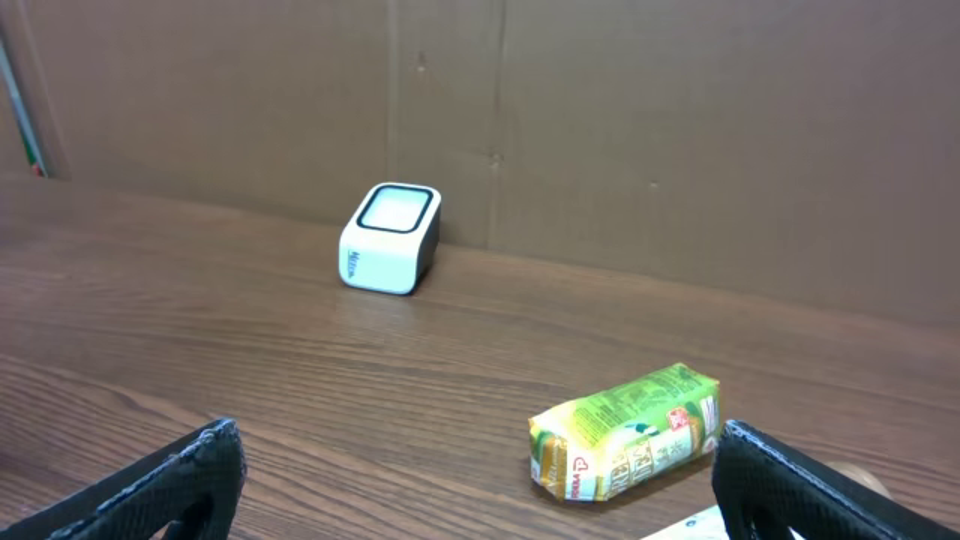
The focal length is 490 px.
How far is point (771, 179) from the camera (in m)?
0.53
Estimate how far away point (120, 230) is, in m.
0.65
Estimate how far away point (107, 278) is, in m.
0.53
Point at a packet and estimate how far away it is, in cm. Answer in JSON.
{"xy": [615, 435], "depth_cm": 29.6}
